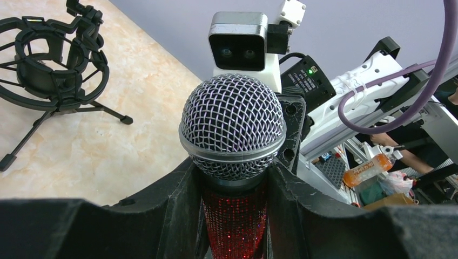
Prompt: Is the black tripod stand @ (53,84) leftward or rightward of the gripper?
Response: Left

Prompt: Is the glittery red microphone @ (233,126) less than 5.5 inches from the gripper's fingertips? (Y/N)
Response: Y

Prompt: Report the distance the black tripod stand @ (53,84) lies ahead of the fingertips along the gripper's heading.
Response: Approximately 3.2 inches

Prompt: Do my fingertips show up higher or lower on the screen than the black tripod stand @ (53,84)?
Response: Lower

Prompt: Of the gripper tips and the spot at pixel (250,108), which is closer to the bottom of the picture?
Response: The gripper tips

